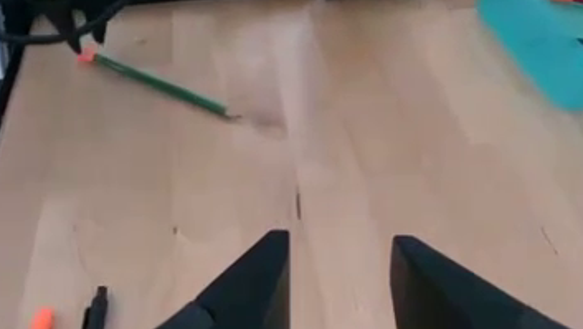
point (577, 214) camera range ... 0.38 metres
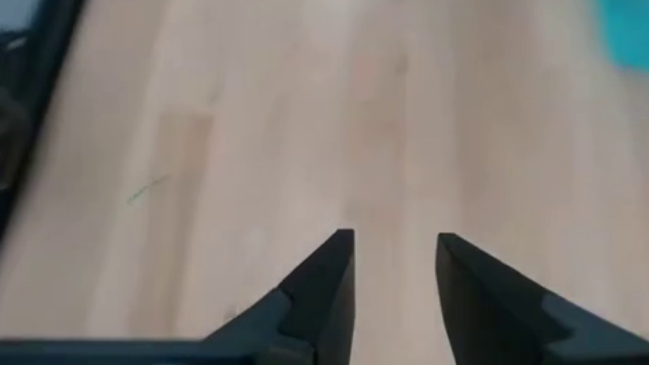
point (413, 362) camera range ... 0.28 metres
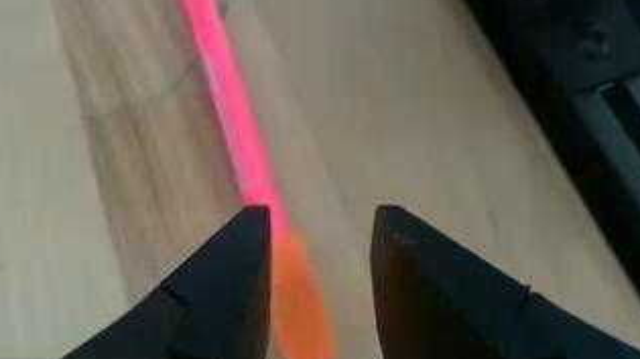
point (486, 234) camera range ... 0.14 metres
